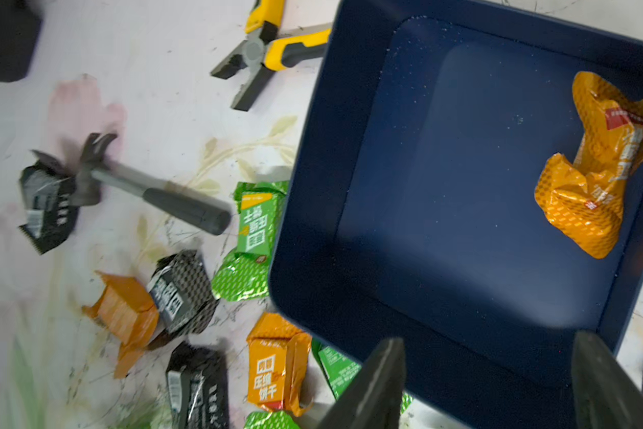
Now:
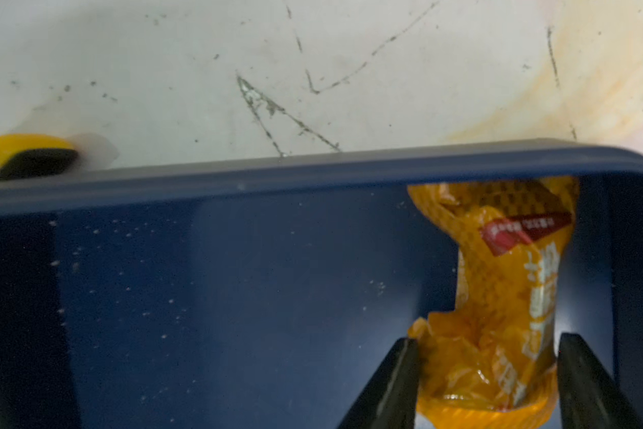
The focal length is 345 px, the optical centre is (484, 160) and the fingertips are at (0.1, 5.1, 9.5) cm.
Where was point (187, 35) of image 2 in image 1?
out of view
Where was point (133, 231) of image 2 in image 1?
[423, 47]
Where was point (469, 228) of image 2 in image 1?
[600, 108]
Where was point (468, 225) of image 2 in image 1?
[600, 106]
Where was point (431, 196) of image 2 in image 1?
[584, 84]
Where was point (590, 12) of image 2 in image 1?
out of view
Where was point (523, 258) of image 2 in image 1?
[622, 133]
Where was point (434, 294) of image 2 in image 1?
[564, 149]
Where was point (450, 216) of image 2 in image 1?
[592, 98]
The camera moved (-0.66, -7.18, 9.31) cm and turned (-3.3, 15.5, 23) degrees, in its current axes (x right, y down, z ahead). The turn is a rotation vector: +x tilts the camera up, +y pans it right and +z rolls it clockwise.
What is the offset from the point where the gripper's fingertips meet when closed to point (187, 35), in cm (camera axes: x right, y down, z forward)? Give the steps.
Same point in image 1: out of view, so can't triangulate
Depth ~ 11.2 cm
Right of the camera ~ -9.7 cm
Down from the camera ~ -3.8 cm
From the fingertips = (right, down, depth) - fingertips = (-9.7, -3.8, 11.2) - (0.1, 5.1, 9.5) = (-9.8, -8.9, 1.7) cm
If I closed now, would that point be between the fingertips? no
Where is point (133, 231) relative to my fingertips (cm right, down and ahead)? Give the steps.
Same point in image 1: (423, 47)
Lens distortion: small, but non-square pixels can throw off triangulation
Depth ~ 11.3 cm
Right of the camera ~ -11.6 cm
Down from the camera ~ 2.2 cm
From the fingertips = (right, down, depth) - fingertips = (-11.6, 2.2, 11.3) - (0.1, 5.1, 9.5) = (-11.7, -2.9, 1.8) cm
If I closed now, would that point be between the fingertips? no
